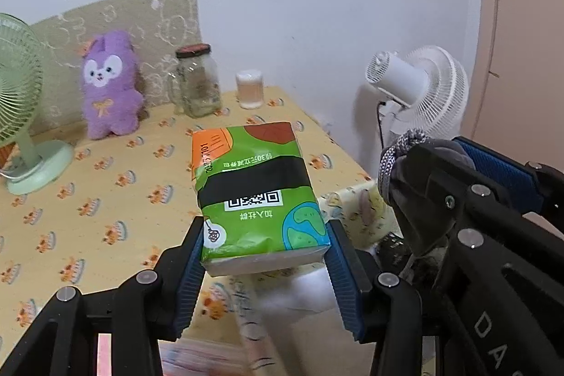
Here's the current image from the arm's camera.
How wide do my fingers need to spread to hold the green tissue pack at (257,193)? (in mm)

The green tissue pack at (257,193): about 50 millimeters.

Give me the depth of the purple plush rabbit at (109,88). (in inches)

The purple plush rabbit at (109,88) sits about 19.2 inches away.

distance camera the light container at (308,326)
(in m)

I'd estimate 0.194 meters.

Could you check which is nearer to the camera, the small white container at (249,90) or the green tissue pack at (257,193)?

The green tissue pack is the nearer one.

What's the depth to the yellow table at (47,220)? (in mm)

That's 325 millimeters.

